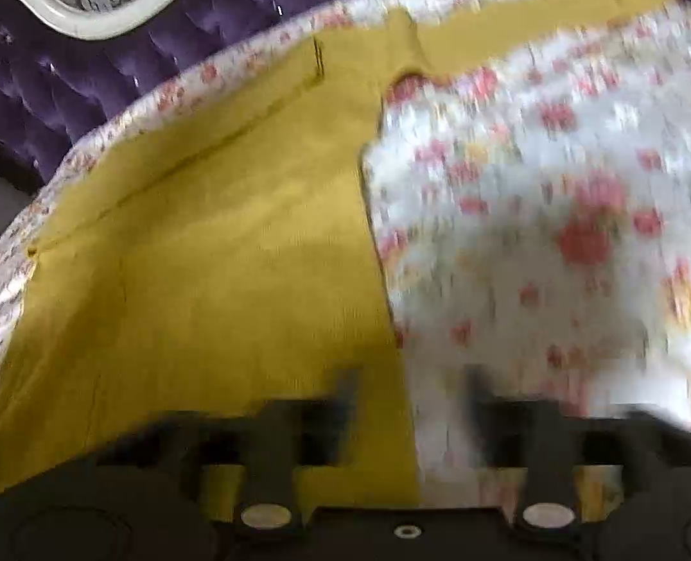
Query: Find the garment and give the pixel.
Result: (225, 263)
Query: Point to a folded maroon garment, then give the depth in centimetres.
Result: The camera can't see the folded maroon garment from here.
Query: Give me the range from the camera to the spot at (474, 328).
Result: From the viewpoint of this photo, the spot at (474, 328) is 19.3 centimeters away.
